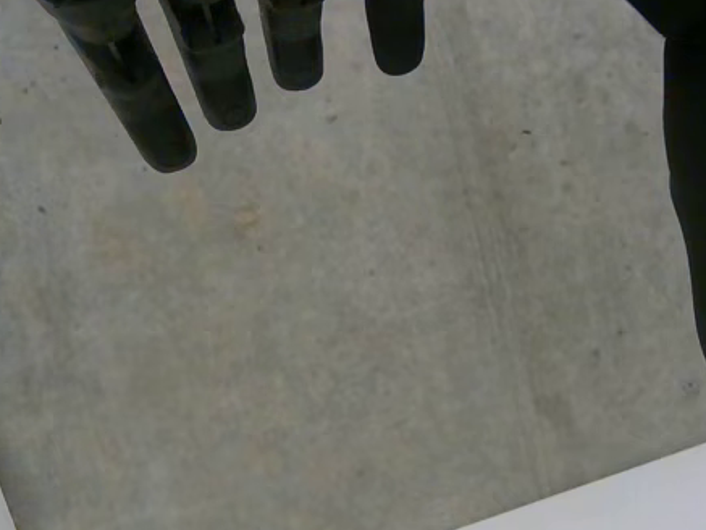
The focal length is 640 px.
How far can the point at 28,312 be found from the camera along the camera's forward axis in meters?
0.68

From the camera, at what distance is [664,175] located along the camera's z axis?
734mm

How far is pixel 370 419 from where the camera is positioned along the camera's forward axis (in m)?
0.71

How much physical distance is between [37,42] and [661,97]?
26.71 inches

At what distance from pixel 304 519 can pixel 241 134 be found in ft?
1.41

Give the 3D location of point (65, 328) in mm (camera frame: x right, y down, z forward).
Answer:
(-297, 68, 685)

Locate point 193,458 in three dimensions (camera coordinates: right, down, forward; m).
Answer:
(-0.173, 0.211, 0.698)

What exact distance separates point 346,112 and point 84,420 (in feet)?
1.41

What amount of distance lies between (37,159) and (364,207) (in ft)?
1.09

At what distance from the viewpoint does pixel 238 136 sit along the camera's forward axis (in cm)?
69.2

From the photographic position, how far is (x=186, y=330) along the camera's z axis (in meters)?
0.69

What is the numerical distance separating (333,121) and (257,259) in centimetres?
16.9

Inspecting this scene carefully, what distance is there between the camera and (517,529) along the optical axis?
0.68 metres

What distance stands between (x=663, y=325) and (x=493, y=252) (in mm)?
235

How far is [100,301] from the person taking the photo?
68.7 centimetres

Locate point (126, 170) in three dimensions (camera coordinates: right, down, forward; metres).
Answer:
(-0.230, -0.096, 0.685)

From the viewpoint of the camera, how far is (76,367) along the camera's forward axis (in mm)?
687

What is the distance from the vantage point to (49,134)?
0.68m
